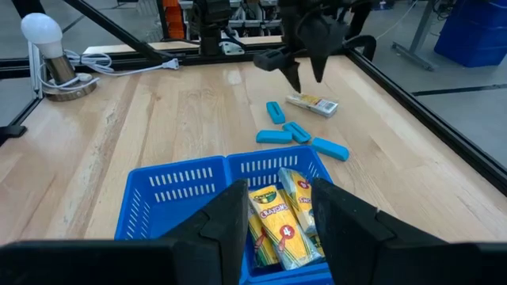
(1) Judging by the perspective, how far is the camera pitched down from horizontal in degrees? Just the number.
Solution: 39
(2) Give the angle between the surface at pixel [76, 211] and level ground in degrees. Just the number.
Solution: 0
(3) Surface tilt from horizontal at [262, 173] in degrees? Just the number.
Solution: 80
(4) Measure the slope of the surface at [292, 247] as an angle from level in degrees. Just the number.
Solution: 7
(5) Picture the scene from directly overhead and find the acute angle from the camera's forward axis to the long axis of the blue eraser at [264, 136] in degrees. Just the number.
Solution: 84
